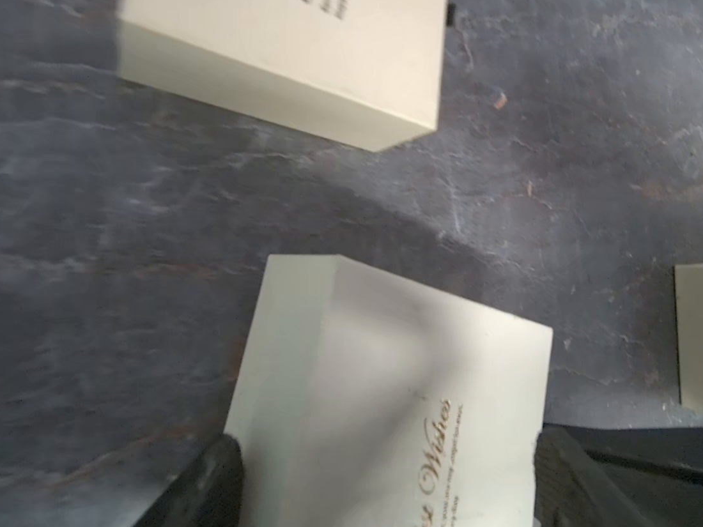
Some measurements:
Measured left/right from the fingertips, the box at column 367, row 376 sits 0.004 m to the left.
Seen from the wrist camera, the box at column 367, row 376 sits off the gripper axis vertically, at 0.014 m up.
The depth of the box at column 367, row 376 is 0.097 m.
